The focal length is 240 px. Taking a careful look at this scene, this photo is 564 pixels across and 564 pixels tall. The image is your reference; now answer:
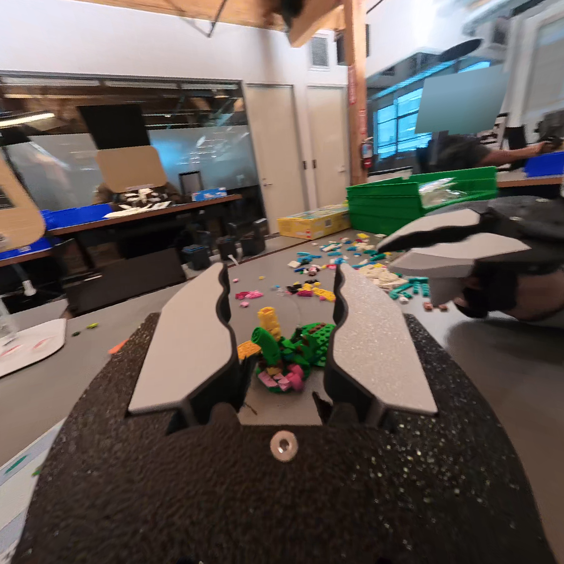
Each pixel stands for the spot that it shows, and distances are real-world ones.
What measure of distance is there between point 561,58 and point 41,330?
23.776 feet

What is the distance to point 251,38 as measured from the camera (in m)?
3.496

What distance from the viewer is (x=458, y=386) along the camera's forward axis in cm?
6.6

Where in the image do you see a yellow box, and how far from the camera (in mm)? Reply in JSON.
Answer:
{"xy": [314, 226], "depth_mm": 700}

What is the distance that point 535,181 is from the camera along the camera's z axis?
1.174 m

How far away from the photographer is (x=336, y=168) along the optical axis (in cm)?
488.5

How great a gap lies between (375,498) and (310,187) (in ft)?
16.448

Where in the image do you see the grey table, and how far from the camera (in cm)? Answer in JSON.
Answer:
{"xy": [91, 342], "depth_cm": 35.6}

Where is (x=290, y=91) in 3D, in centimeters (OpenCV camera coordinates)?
(13.8, -326.5, 405.6)

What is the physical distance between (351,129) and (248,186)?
1826mm

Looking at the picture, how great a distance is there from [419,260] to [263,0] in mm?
5014

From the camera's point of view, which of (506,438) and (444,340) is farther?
(444,340)

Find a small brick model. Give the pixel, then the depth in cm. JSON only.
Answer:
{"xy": [283, 351], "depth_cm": 22.3}

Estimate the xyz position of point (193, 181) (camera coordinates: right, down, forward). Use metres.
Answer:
(-0.941, -1.059, 2.505)

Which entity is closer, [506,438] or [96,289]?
[506,438]

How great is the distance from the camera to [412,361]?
72 mm

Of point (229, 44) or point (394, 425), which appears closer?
point (394, 425)

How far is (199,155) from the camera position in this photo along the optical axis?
3684 millimetres

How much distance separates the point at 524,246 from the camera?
0.171 meters

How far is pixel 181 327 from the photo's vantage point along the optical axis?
3.28 inches
